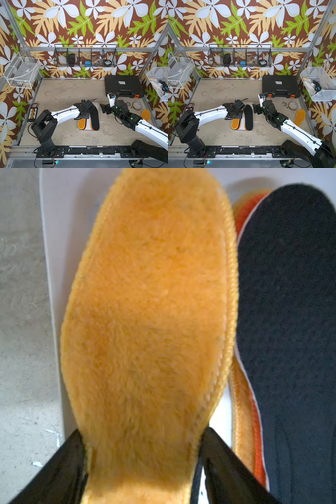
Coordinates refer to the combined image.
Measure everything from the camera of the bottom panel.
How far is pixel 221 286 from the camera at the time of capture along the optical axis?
0.086 metres

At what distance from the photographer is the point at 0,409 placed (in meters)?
0.123

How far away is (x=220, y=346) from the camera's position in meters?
0.087

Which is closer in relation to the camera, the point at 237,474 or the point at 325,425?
the point at 237,474

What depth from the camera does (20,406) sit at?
125 mm

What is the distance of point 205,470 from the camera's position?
0.284ft

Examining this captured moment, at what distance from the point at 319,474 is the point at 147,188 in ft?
0.588

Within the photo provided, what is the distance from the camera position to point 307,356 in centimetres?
11.7

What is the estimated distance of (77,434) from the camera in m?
0.083

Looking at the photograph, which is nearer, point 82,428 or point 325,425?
point 82,428

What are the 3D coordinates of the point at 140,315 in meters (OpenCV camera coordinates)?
(-0.013, -0.009, 0.085)

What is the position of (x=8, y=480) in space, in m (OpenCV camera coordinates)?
(-0.121, 0.103, 0.131)

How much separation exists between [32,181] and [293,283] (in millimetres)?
167

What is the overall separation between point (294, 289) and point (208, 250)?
0.190ft

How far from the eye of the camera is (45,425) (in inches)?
5.10

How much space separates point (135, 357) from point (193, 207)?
0.066m
